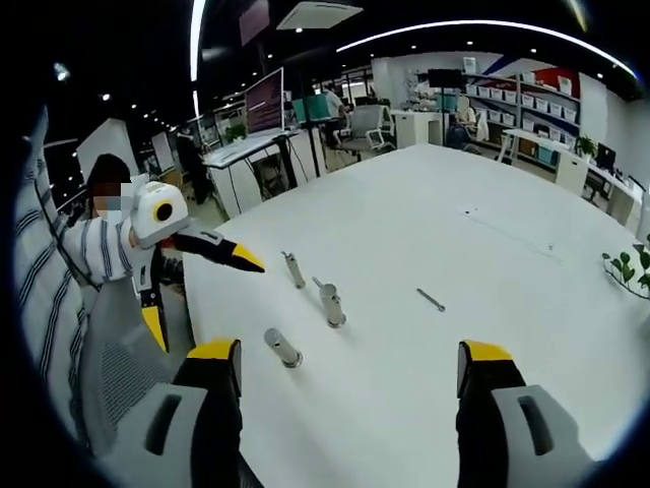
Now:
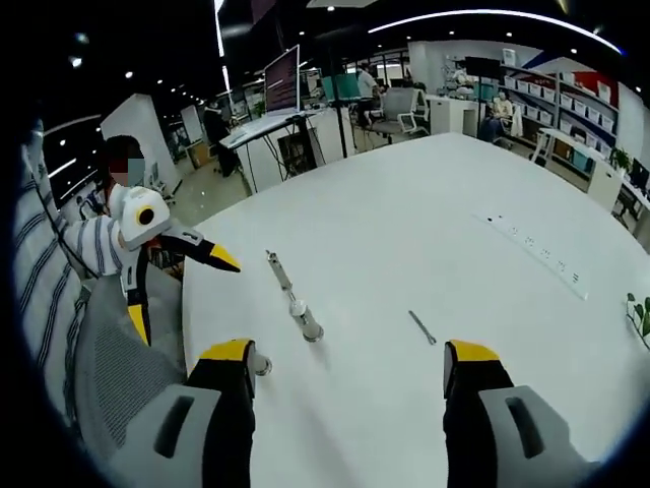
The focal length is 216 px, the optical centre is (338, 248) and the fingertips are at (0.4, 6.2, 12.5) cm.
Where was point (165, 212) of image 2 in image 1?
[183, 209]
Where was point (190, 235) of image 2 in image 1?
[209, 234]
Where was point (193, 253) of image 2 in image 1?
[212, 254]
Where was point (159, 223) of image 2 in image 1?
[178, 220]
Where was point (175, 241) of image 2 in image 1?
[192, 240]
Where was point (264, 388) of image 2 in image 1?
[296, 380]
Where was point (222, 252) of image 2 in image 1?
[245, 252]
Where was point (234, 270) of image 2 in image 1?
[257, 271]
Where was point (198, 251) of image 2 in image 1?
[218, 251]
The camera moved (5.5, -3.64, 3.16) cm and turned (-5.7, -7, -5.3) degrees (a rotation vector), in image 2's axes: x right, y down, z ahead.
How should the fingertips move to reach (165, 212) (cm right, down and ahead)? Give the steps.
Match in image 1: (183, 209)
Lens distortion: too large to triangulate
Depth by eye ≈ 20.9 cm
Right of the camera ≈ -22.5 cm
Down from the camera ≈ -4.6 cm
From the fingertips = (right, down, depth) − fingertips = (-22.5, -4.6, 20.9) − (0.4, 6.2, 12.5) = (-22.9, -10.8, 8.4) cm
Between the fingers? no
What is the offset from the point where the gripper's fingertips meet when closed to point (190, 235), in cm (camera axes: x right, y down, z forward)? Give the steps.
Match in image 1: (209, 234)
Lens distortion: too large to triangulate
Depth by eye ≈ 24.7 cm
Right of the camera ≈ -20.6 cm
Down from the camera ≈ -1.9 cm
From the fingertips = (right, down, depth) − fingertips = (-20.6, -1.9, 24.7) − (0.4, 6.2, 12.5) = (-21.0, -8.1, 12.2) cm
Between the fingers? no
